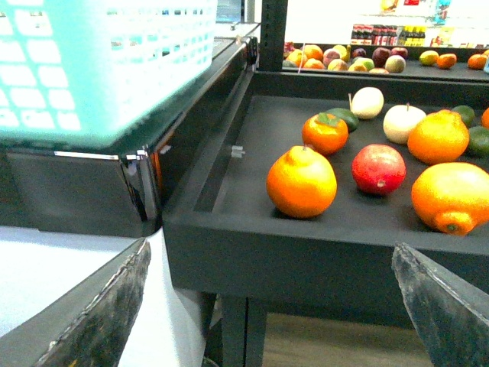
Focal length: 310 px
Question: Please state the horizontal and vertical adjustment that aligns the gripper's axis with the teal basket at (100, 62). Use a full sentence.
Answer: To line the gripper up with the teal basket at (100, 62) in its own frame, it should move 0.09 meters left and 0.04 meters up.

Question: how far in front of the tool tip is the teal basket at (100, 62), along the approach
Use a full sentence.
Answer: Ignoring sideways offset, the teal basket at (100, 62) is ahead of the fingertips along the gripper's pointing direction by 0.12 meters.

